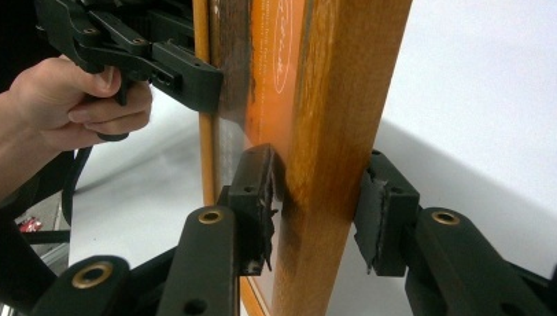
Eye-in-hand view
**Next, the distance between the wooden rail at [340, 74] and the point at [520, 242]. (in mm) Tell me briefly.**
The 3D distance between the wooden rail at [340, 74] and the point at [520, 242] comes to 150 mm.

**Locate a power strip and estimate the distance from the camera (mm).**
I don't see the power strip anywhere in the frame.

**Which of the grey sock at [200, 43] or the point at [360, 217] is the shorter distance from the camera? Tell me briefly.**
This photo doesn't show any grey sock.

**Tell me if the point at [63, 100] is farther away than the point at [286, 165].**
Yes

